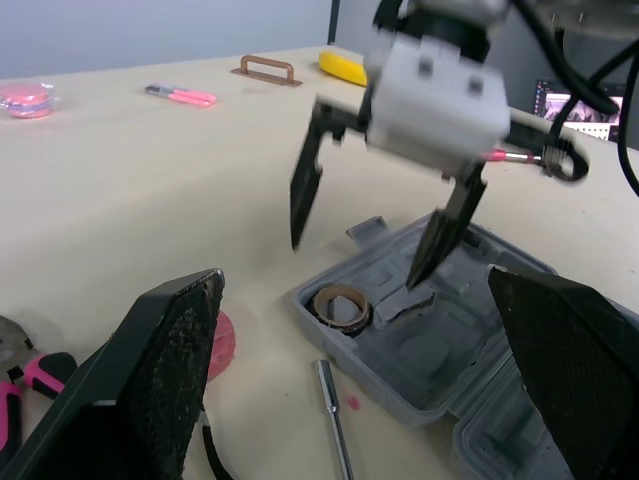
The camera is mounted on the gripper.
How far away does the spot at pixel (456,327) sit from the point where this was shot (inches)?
10.4 in.
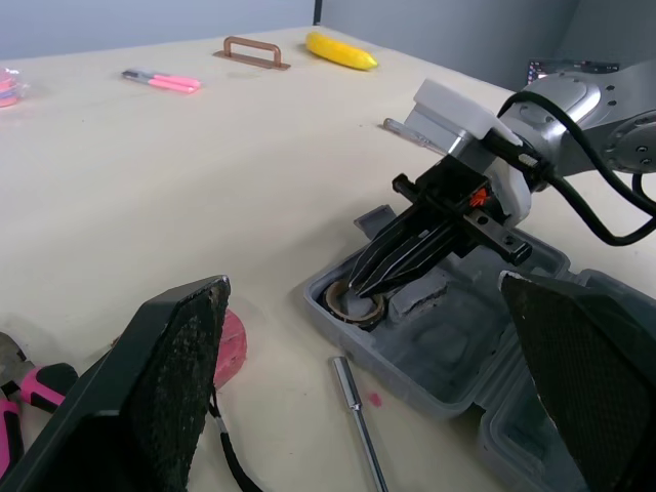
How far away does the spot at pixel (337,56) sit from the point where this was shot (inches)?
28.0 in.
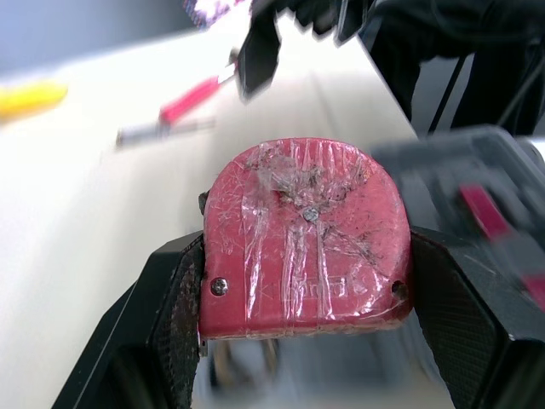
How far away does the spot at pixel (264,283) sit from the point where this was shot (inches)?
3.3 in.
